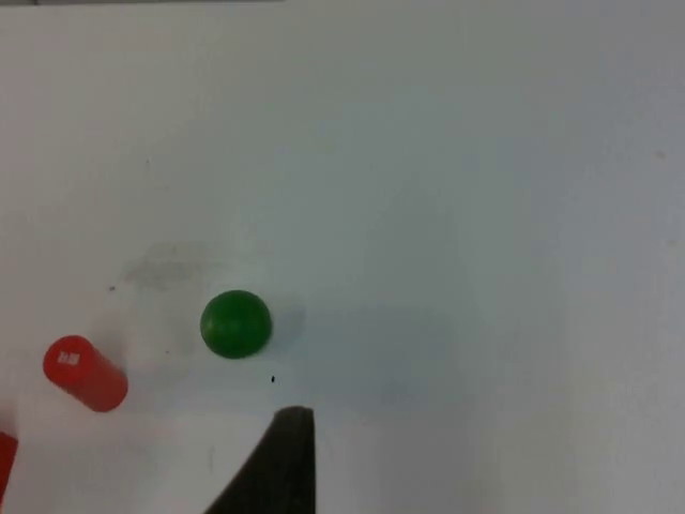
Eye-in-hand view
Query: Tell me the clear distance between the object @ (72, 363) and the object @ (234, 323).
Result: 51 millimeters
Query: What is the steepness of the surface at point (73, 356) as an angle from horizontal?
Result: 2°
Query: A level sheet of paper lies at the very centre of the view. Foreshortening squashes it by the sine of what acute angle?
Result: 60°
